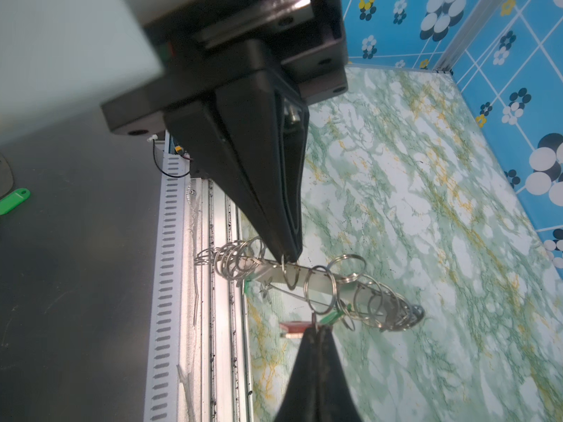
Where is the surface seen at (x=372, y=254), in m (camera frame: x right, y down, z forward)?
(0.185, 0.081, 0.453)

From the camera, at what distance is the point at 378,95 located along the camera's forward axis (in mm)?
636

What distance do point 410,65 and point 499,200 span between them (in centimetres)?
51.7

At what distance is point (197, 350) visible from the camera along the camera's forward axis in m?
0.375

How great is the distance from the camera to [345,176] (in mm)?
519

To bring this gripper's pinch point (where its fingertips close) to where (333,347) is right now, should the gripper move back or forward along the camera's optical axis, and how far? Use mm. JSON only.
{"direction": "back", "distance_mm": 17}

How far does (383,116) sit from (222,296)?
0.559 m

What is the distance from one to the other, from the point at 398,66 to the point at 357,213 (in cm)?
60.5

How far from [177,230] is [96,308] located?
142mm

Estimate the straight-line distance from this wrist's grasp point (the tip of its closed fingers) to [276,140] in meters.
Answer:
0.075

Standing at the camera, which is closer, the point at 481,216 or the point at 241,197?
the point at 241,197

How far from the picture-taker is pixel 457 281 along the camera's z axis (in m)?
0.445

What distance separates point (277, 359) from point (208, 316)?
12.4 centimetres

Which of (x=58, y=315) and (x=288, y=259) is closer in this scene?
(x=288, y=259)

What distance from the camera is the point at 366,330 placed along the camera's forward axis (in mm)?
400

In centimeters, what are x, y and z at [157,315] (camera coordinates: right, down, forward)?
(-18.2, 14.7, 39.0)

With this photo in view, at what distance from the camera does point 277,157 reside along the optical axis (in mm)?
97

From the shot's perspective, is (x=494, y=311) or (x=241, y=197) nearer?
(x=241, y=197)

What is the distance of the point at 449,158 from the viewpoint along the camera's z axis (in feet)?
1.880

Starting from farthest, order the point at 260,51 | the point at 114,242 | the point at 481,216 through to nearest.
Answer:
the point at 481,216
the point at 114,242
the point at 260,51

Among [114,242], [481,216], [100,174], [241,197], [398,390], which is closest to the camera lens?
[241,197]

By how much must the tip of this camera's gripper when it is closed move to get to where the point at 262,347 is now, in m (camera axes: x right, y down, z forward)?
(-0.039, 0.151, 0.287)

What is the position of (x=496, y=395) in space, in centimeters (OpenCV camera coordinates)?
(37.7, 30.5, 37.3)

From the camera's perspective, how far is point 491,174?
566mm

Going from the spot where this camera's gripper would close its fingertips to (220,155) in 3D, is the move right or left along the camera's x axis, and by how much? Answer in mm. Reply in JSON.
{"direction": "left", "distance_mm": 37}

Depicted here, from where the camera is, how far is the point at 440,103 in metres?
0.654

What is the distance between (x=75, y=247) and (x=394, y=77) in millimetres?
833
